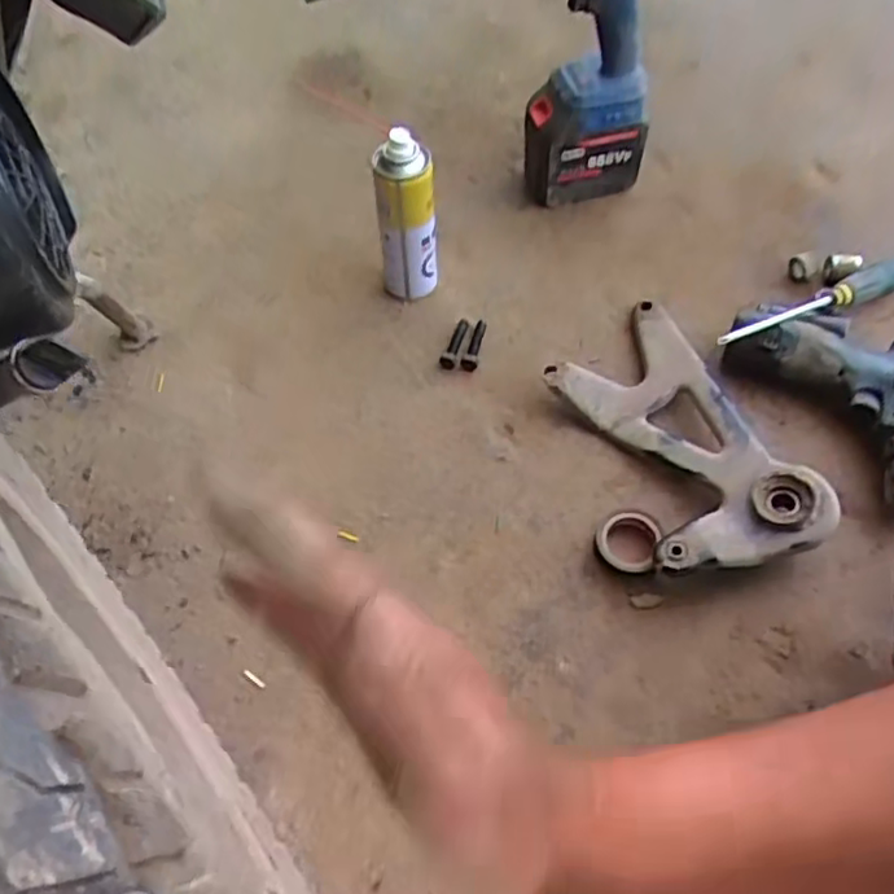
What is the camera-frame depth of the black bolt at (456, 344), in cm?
75.2
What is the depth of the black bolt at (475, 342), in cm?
74.9
